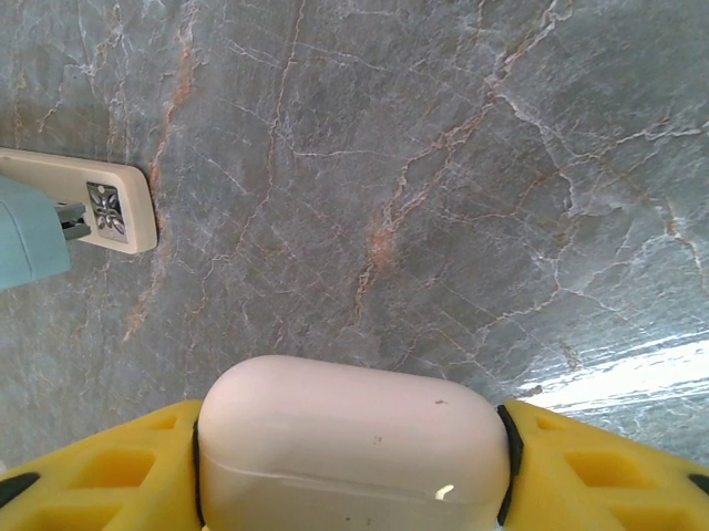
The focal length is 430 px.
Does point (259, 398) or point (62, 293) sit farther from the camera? Point (62, 293).
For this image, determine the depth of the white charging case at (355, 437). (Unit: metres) About 0.070 metres.
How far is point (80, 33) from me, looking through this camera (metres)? About 0.181 metres.
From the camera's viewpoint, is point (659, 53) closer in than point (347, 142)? Yes.
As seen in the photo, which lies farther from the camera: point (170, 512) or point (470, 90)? Point (470, 90).
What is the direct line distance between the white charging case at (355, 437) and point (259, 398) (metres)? About 0.017 metres.
